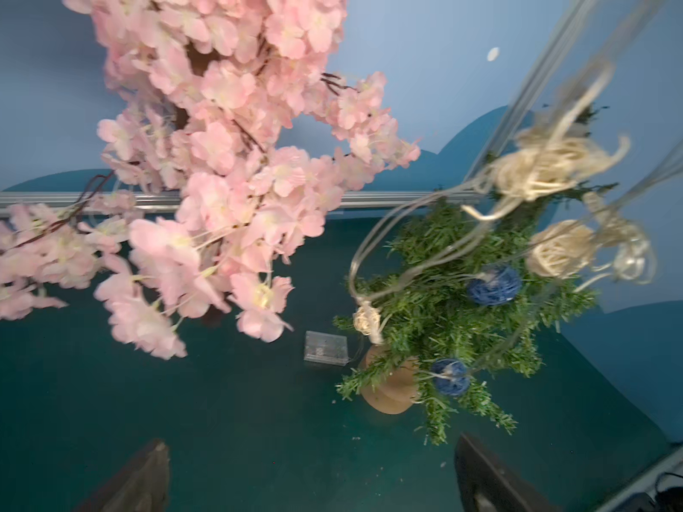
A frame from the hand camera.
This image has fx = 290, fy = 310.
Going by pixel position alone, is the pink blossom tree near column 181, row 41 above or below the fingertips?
above
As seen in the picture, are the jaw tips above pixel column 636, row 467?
yep
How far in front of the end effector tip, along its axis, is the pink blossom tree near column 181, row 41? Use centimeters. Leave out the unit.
24.1
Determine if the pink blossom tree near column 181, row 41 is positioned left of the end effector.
yep
